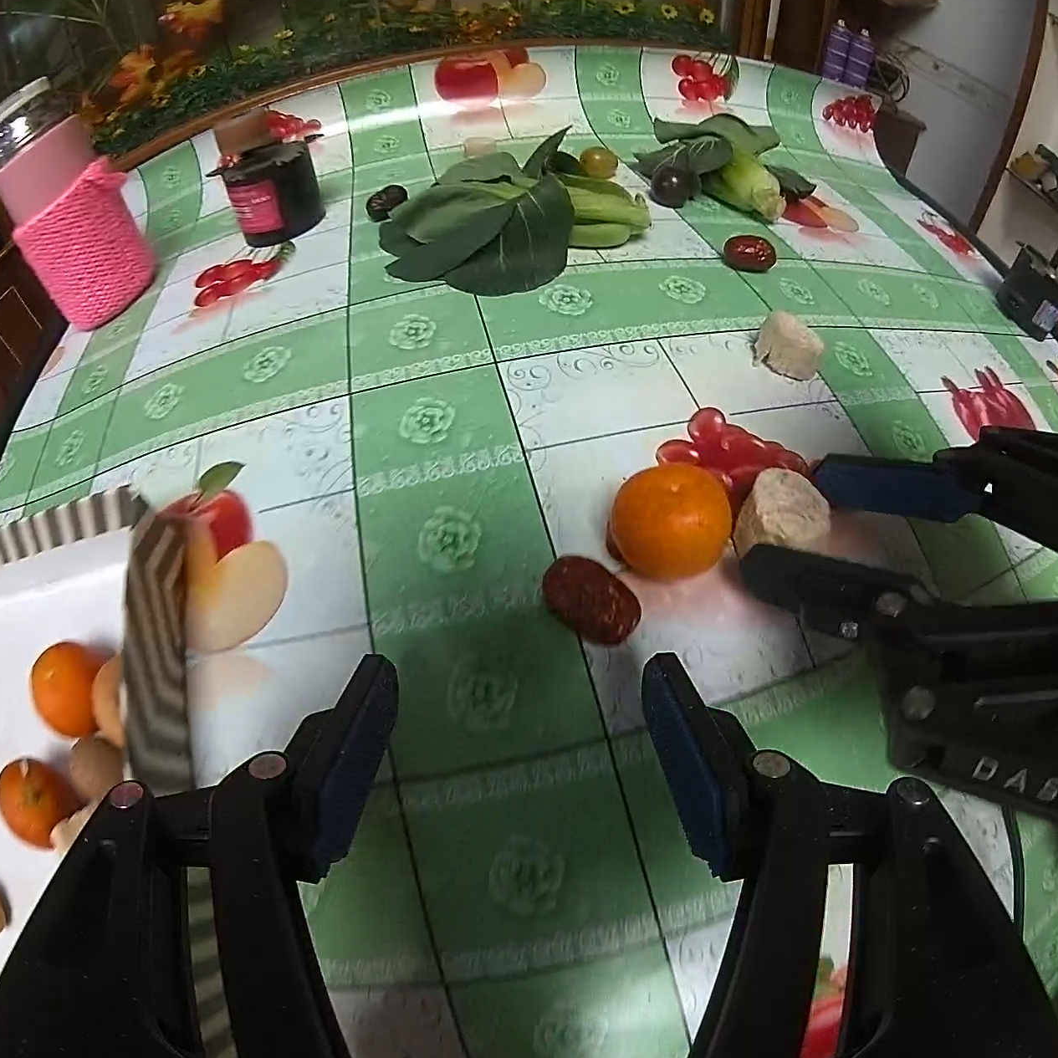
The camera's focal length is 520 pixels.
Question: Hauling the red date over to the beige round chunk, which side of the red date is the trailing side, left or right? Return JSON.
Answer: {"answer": "left"}

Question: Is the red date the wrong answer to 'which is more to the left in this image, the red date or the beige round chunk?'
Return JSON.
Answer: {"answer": "no"}

